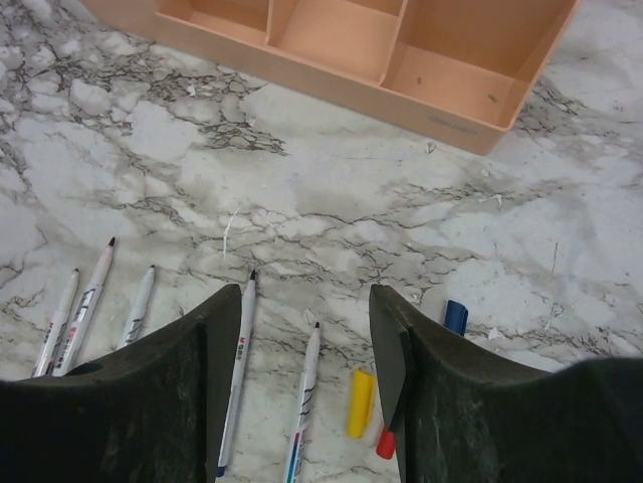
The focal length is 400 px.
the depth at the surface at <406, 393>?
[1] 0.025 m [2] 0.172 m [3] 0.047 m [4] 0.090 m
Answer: 4
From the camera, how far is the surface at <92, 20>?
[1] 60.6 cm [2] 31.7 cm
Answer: 2
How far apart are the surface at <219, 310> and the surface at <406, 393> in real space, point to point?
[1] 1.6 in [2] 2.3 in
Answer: 2
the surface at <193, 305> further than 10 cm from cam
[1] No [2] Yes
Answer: 2
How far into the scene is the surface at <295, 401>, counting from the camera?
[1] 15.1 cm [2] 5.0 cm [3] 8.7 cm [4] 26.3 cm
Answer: 4
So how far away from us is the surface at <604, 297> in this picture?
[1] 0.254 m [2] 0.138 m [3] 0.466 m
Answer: 1
